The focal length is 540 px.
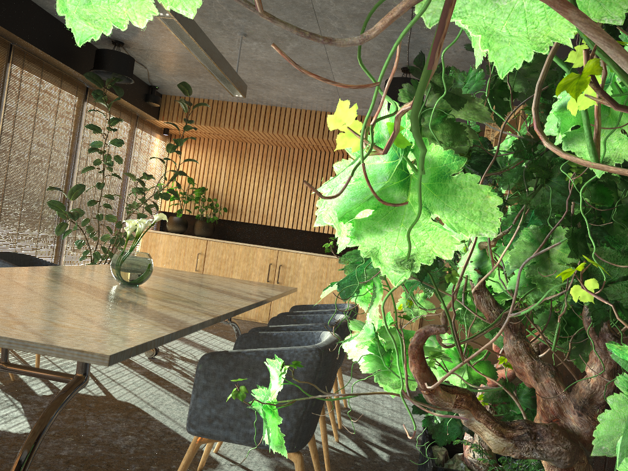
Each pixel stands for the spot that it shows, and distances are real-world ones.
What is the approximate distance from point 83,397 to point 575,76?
456cm

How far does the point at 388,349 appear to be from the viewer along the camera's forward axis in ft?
3.03

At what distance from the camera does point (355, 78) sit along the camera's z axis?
6686 millimetres

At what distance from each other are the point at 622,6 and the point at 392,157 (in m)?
0.13

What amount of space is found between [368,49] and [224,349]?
382 cm

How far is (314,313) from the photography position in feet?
14.1

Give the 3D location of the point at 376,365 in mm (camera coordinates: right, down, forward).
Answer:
(109, 227, 947)

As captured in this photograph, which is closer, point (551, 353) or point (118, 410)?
point (551, 353)

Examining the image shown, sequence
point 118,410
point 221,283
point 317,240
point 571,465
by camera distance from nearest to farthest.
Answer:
point 571,465 → point 118,410 → point 221,283 → point 317,240

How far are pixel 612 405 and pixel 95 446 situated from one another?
349 centimetres

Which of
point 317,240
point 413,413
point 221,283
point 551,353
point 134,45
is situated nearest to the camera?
point 413,413

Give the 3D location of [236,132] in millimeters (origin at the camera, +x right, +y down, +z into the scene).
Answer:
(-1272, -1694, 8916)

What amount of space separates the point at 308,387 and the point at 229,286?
242 cm

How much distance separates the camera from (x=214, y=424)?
2.55m

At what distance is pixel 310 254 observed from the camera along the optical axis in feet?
29.5

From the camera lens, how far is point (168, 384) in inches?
189

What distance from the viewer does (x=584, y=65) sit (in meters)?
0.21

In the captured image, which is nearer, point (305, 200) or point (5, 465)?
point (5, 465)

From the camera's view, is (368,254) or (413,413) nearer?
(368,254)

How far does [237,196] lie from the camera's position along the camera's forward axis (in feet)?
32.2

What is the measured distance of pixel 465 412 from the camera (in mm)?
801

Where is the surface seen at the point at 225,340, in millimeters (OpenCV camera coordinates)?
(-1168, 1378, 7167)

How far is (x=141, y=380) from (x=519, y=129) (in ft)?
12.8
